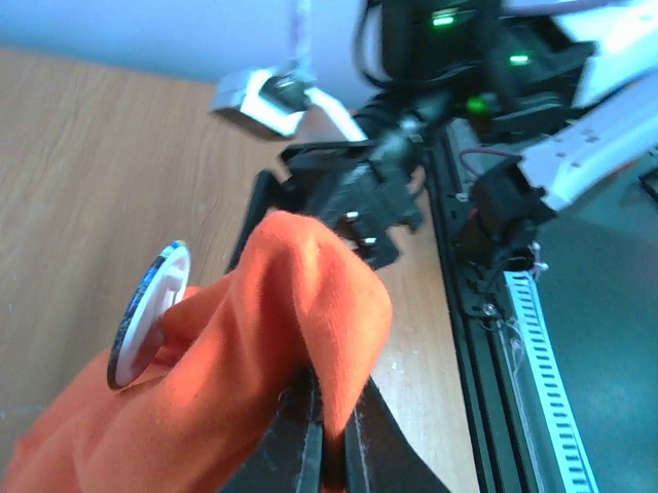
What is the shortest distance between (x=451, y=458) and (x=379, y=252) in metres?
0.291

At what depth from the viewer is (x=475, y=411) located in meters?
0.443

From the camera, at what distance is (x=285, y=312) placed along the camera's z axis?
9.8 centimetres

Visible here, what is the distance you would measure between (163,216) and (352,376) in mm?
457

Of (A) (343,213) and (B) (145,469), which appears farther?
(A) (343,213)

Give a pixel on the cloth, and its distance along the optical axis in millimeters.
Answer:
(258, 340), 97 millimeters

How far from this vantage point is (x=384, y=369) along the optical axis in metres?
0.445

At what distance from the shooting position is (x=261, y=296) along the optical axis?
3.82 inches

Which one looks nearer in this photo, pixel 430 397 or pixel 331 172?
pixel 331 172

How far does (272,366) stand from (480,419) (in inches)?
16.61

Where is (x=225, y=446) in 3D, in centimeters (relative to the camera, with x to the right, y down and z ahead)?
(-2.5, 4.9, 9.9)

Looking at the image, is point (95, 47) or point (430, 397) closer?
point (430, 397)

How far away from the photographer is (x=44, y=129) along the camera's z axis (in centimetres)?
51.2

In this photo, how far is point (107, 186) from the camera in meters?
0.489

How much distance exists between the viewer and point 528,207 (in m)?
0.419

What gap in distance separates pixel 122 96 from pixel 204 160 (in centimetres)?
16.5

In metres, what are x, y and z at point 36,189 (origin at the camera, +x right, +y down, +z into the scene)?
(-0.338, -0.068, 0.465)

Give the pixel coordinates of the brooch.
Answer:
(147, 313)

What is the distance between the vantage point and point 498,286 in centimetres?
52.7
